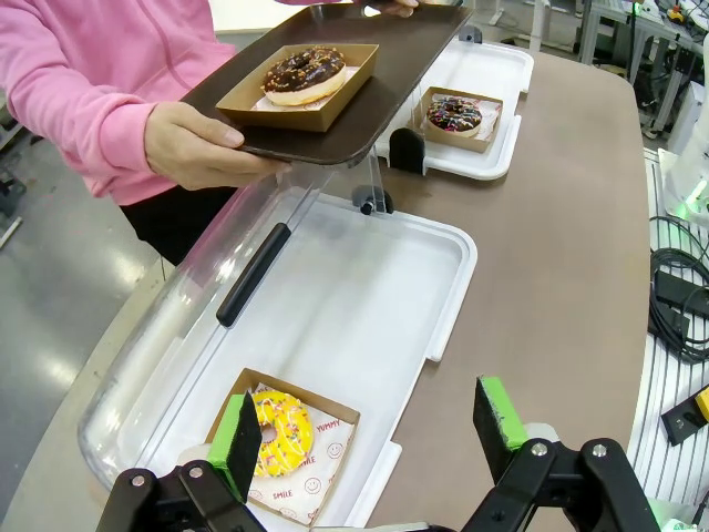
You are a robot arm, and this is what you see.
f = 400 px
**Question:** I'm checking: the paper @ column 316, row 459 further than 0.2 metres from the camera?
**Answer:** yes

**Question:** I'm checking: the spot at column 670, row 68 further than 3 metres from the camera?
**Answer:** no

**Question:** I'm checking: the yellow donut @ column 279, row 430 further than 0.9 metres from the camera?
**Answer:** no

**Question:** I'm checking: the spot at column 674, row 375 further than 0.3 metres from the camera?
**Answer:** yes

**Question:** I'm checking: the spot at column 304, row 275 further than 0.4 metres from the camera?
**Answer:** yes

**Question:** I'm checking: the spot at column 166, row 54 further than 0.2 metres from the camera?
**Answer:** yes

